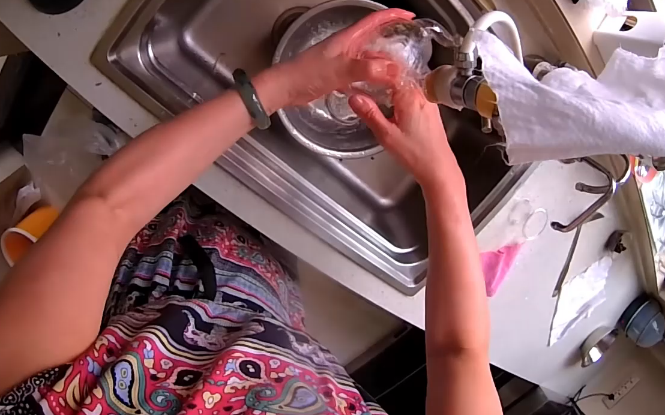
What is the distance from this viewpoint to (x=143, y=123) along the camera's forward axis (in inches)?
17.86

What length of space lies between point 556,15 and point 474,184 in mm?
320

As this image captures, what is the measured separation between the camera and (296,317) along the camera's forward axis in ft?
2.177

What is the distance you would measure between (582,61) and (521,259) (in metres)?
0.432

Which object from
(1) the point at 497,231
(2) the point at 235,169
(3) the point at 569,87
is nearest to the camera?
(3) the point at 569,87

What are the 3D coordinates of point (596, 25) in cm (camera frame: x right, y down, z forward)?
(43.0, -25.7, 42.1)

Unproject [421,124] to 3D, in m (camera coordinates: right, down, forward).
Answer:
(0.088, -0.080, 0.351)

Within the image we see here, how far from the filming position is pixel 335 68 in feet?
1.065

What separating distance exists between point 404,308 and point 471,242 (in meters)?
0.363

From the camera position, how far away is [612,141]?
16.5 cm

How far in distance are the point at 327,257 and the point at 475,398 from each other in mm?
346

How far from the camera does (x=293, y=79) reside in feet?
1.089

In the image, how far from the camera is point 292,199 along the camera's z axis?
0.549 metres

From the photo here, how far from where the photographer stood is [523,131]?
182mm

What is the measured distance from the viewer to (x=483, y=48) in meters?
0.197

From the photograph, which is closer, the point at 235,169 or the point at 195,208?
the point at 235,169

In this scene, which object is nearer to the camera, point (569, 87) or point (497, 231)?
point (569, 87)

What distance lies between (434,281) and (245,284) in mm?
279

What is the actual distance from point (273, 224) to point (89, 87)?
344 millimetres

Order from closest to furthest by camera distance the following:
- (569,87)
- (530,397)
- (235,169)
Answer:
1. (569,87)
2. (235,169)
3. (530,397)

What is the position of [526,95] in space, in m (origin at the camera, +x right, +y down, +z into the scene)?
(0.111, -0.057, 0.181)

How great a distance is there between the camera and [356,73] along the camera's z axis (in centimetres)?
32.2
